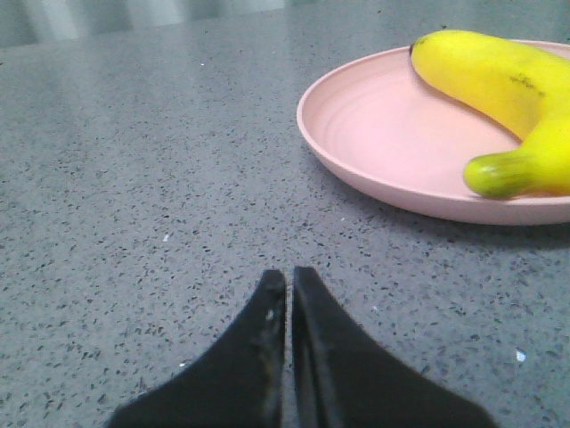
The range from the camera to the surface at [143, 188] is 26.2 centimeters.
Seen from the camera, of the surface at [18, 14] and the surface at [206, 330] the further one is the surface at [18, 14].
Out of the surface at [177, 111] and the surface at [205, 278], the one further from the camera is the surface at [177, 111].
